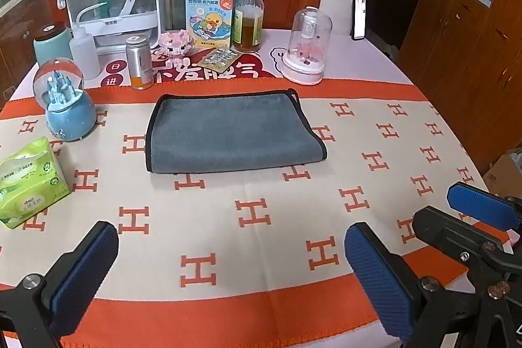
If you trim the photo inward from its right edge, which gets cut off first, the green tissue pack or the bottle at column 251, row 6?
the bottle
After spinning the image half a turn, is the green tissue pack on the right-hand side?
yes
Pulled directly away from the camera, would the green tissue pack lead the way ahead of the bottle at column 251, row 6?
no
If I tell someone to run a cable straight from the camera to one object, which needs less cable, the bottle at column 251, row 6 or the green tissue pack?
the green tissue pack
For a vector drawn from the blue snow globe to the bottle at column 251, row 6 in image coordinates, does its horizontal component point right or left?
right
